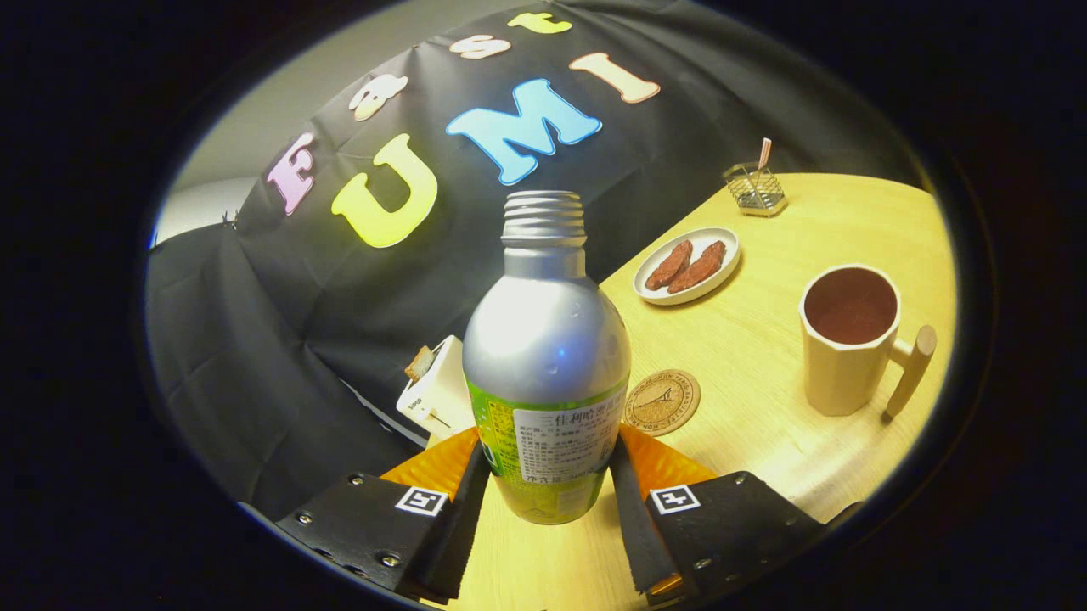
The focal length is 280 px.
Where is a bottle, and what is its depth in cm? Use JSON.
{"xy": [545, 355], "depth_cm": 7.9}
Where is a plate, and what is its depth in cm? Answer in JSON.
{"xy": [688, 264], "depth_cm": 45.2}
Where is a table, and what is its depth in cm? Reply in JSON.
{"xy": [764, 407], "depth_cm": 19.1}
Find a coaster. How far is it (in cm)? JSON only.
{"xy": [661, 401], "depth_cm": 27.8}
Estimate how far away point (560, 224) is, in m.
0.08
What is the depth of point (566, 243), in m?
0.08
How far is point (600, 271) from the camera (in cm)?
71.2
